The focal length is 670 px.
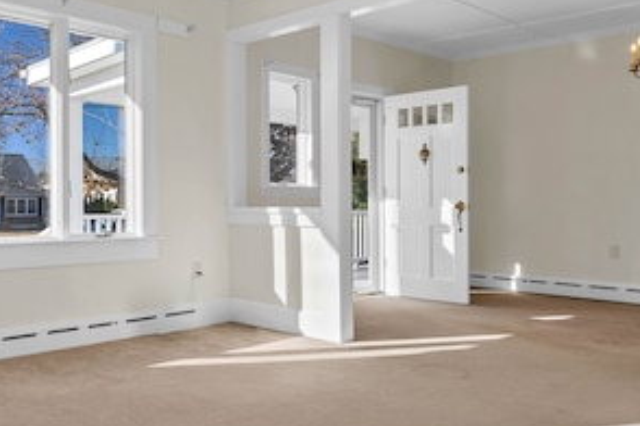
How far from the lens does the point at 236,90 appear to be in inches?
214

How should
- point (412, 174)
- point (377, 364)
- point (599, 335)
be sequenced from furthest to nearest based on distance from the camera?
point (412, 174), point (599, 335), point (377, 364)

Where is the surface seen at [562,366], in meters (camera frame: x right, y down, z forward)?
(1.40, 0.92, 4.50)

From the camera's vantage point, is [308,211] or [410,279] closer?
[308,211]

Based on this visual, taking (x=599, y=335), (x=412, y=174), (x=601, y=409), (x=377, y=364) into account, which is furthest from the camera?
(x=412, y=174)

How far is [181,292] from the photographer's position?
5114mm

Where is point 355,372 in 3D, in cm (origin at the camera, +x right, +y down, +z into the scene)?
(18, 93, 406)

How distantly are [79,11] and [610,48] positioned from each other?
215 inches

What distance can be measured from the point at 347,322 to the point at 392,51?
373cm

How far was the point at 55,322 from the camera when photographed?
13.8ft

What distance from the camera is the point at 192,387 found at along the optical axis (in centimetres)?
353

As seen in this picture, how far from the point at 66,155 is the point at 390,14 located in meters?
3.42

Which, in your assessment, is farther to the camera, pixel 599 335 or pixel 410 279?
pixel 410 279

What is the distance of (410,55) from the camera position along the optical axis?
786 centimetres

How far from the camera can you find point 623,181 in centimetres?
747

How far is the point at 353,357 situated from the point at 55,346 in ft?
6.36

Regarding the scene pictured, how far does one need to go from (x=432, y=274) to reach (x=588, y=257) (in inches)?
65.1

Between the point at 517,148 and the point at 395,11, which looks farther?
the point at 517,148

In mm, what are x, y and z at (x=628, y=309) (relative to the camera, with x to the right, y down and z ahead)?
(2718, 877, 6976)

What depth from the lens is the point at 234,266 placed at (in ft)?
18.1

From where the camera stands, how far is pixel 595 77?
758 cm

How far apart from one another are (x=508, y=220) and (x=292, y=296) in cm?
375

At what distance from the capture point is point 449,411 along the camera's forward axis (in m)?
3.39
